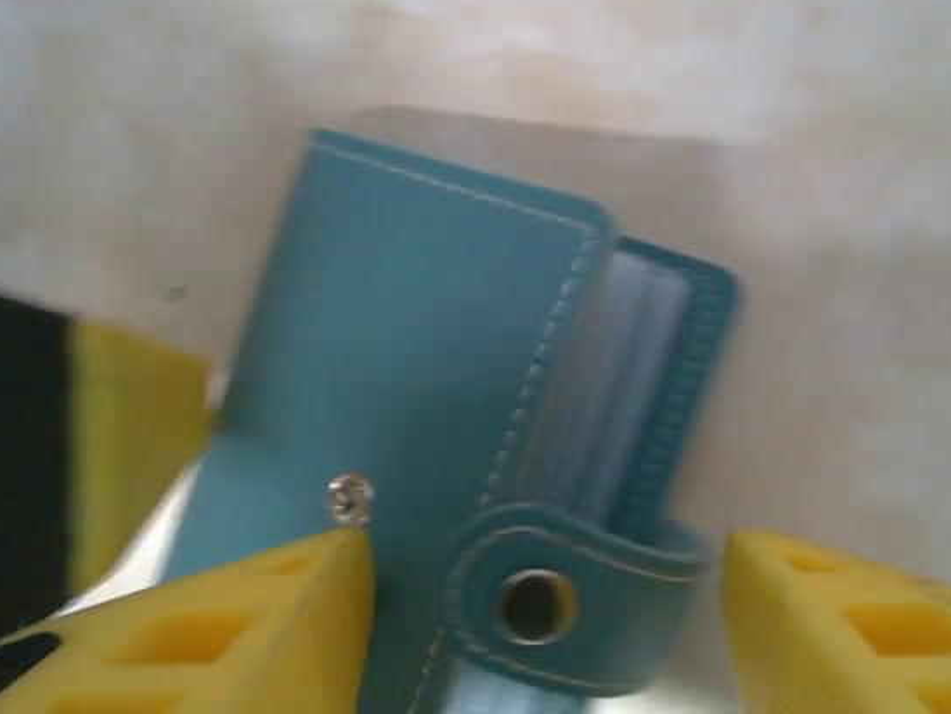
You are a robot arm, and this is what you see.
Query: Tell the distance of the fingers tips to the metal stud. I need it in centimetres.
Result: That's about 3.3 centimeters.
